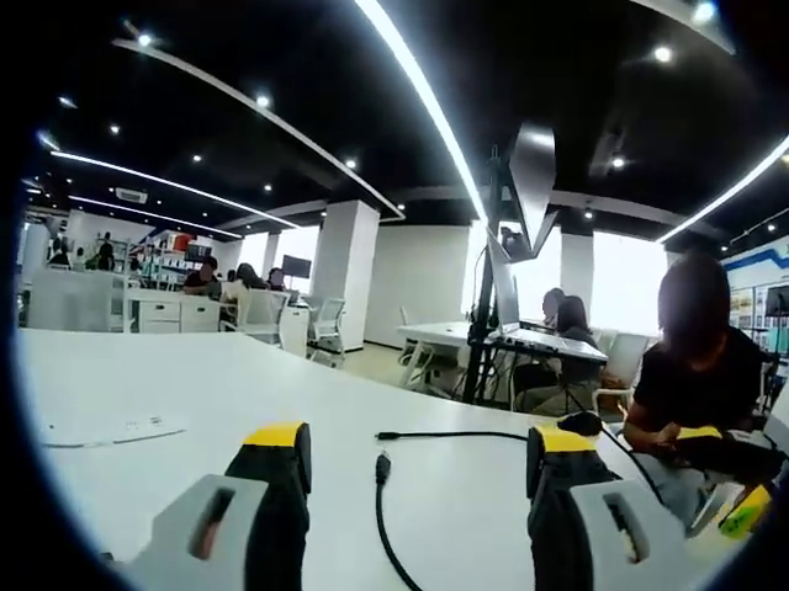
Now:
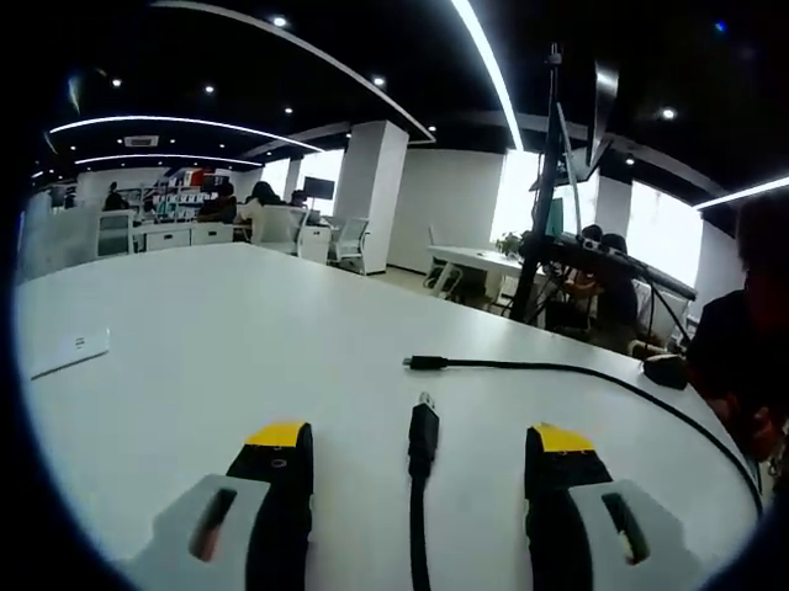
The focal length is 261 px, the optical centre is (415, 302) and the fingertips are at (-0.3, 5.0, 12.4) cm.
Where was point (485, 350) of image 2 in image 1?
[431, 425]
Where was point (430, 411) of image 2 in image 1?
[385, 458]
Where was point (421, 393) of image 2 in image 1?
[385, 453]
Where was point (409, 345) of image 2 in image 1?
[380, 426]
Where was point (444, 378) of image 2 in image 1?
[399, 444]
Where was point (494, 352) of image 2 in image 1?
[437, 426]
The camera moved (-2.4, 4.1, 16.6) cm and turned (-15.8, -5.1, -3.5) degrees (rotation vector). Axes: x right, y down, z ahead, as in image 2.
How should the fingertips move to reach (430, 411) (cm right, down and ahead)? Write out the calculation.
Match in image 1: (385, 458)
Lens distortion: too large to triangulate
Depth ≈ 13.3 cm
Right of the camera ≈ 0.9 cm
Down from the camera ≈ 6.0 cm
From the fingertips = (right, down, depth) - fingertips = (0.9, 6.0, 13.3) - (-0.3, 5.0, 12.4) = (1.2, 1.0, 0.9) cm
If I closed now, would that point be between the fingertips? maybe
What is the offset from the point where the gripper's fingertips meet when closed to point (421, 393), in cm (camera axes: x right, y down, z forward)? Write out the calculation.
Match in image 1: (385, 453)
Lens distortion: too large to triangulate
Depth ≈ 17.6 cm
Right of the camera ≈ 0.4 cm
Down from the camera ≈ 6.4 cm
From the fingertips = (right, down, depth) - fingertips = (0.4, 6.4, 17.6) - (-0.3, 5.0, 12.4) = (0.7, 1.4, 5.2) cm
If I closed now, would that point be between the fingertips? no
